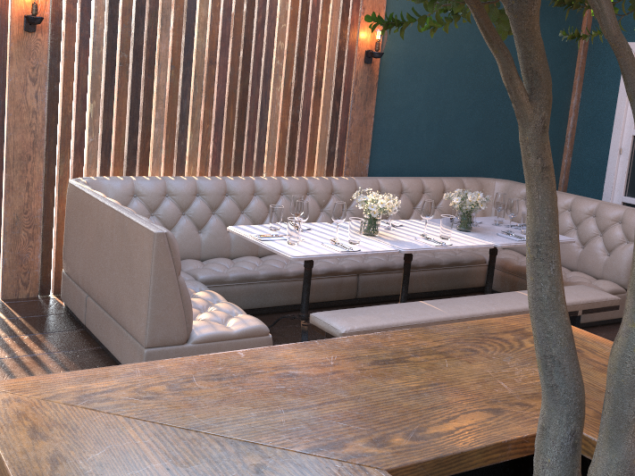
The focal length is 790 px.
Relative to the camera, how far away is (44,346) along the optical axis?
4.53m

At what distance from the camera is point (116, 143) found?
5.45m

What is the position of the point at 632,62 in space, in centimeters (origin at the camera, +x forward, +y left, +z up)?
(109, -43, 24)

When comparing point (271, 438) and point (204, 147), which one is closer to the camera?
point (271, 438)

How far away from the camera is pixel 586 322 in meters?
5.96

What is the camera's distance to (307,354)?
80.8 inches

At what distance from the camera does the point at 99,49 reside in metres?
5.22

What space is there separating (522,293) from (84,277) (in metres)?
2.79

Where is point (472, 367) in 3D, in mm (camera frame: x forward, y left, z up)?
(2087, -396, -332)

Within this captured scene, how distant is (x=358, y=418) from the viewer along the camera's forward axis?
1.71m

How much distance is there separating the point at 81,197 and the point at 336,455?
365cm

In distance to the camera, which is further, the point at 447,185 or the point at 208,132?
the point at 447,185

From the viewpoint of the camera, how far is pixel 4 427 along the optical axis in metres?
1.50

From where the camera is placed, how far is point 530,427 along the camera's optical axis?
5.80 feet

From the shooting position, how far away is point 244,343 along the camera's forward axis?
14.1 feet

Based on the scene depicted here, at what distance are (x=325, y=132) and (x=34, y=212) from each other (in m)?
2.40

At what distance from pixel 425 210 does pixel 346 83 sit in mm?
1626

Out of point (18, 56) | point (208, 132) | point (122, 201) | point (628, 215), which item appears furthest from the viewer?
point (628, 215)

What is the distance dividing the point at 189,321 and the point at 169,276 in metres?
0.29

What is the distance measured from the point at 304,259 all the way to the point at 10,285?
2158 millimetres

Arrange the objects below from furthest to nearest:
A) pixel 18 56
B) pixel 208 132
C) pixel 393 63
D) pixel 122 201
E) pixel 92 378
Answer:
pixel 393 63 > pixel 208 132 > pixel 122 201 > pixel 18 56 > pixel 92 378

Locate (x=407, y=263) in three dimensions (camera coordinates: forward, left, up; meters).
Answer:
(5.45, -0.61, -0.17)

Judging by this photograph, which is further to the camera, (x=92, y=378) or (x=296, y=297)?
(x=296, y=297)
